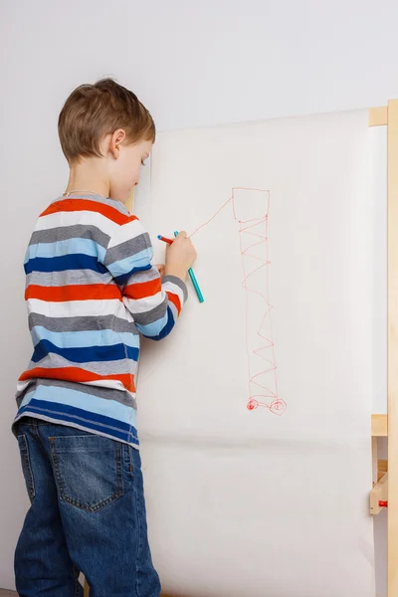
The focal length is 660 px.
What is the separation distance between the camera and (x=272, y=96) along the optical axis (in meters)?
1.42

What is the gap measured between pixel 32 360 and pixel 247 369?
36 centimetres

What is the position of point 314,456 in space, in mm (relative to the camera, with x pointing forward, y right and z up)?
(1073, 188, -256)

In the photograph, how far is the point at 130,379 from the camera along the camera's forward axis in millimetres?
1069

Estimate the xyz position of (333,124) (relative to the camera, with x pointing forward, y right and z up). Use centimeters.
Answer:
(112, 23, 29)

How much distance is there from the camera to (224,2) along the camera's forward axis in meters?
1.48

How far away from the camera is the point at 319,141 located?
1129mm

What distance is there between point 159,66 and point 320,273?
71cm

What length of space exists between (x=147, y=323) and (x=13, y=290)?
2.12 ft

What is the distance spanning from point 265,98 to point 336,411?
0.71 metres

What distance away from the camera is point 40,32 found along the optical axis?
1.66 m

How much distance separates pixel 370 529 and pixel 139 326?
1.61 feet

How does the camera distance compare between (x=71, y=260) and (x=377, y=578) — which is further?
(x=377, y=578)

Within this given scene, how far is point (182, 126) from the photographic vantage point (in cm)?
148

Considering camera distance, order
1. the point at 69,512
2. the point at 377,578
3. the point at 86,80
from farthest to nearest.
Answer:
1. the point at 86,80
2. the point at 377,578
3. the point at 69,512

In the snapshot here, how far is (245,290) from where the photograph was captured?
115 centimetres

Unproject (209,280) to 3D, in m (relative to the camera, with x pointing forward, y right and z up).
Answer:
(1.18, 0.02, 0.03)

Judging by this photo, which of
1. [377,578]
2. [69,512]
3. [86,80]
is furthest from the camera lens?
[86,80]

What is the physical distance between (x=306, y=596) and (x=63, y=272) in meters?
0.65

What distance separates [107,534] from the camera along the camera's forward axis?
101 centimetres

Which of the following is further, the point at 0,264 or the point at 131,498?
the point at 0,264

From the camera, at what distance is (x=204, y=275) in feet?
3.90

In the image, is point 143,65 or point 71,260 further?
point 143,65
